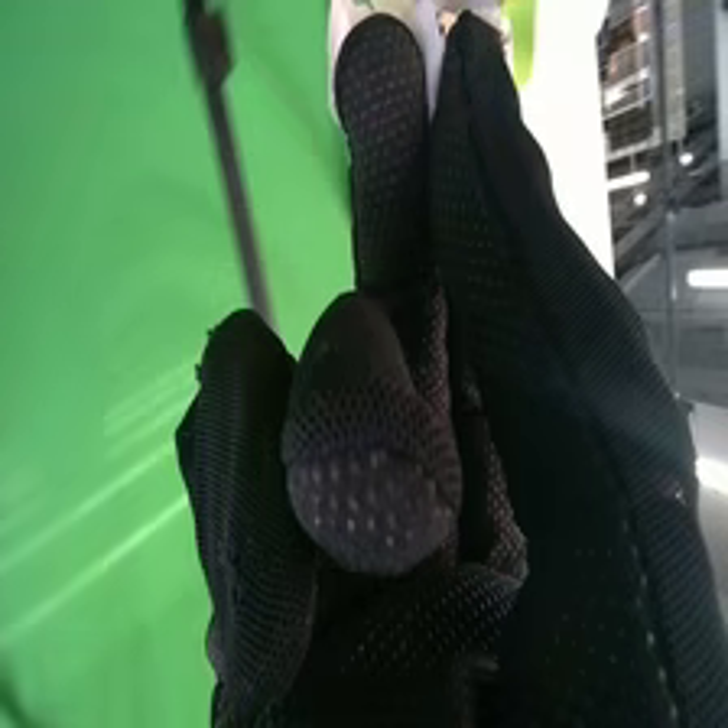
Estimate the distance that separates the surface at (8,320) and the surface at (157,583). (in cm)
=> Straight line: 53.9 centimetres.
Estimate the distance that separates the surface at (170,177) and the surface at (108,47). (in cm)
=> Straight line: 22.2 centimetres.
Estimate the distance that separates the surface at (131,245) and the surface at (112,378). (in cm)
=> Straight line: 21.6 centimetres.
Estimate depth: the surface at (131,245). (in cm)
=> Estimated at 101.2 centimetres.
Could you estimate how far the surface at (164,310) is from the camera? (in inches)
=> Approximately 42.0 inches.
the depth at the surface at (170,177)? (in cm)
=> Close to 104.6 centimetres.
